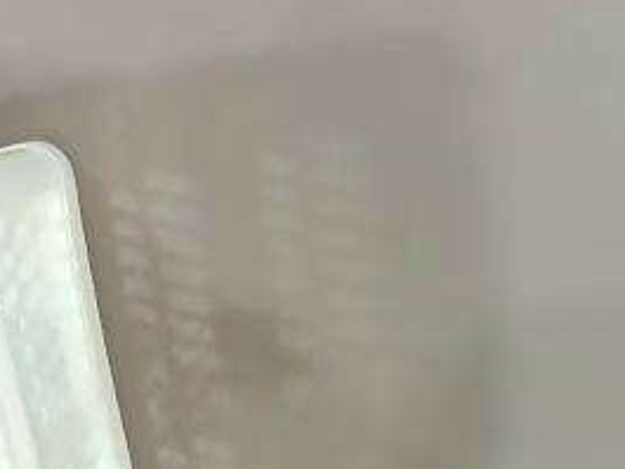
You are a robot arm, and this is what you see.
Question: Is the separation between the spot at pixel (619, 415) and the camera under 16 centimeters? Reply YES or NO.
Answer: NO.

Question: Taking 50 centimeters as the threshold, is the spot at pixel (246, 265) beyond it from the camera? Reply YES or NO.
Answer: NO.

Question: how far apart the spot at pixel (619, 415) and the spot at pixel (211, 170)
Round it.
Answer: Approximately 19 centimeters.

